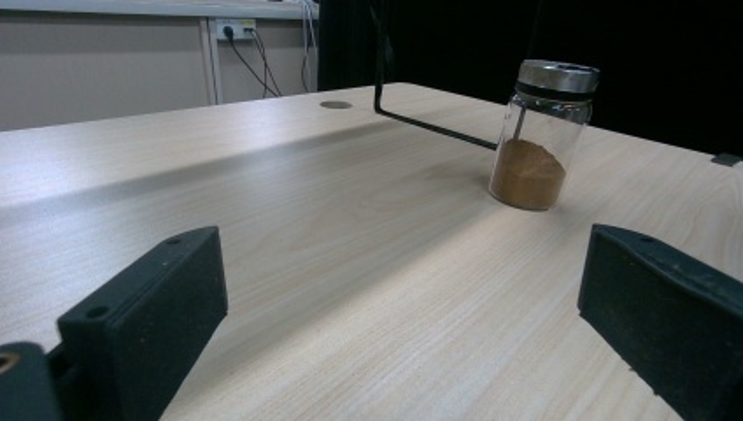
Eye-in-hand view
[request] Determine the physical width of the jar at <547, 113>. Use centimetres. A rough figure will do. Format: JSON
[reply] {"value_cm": 6}
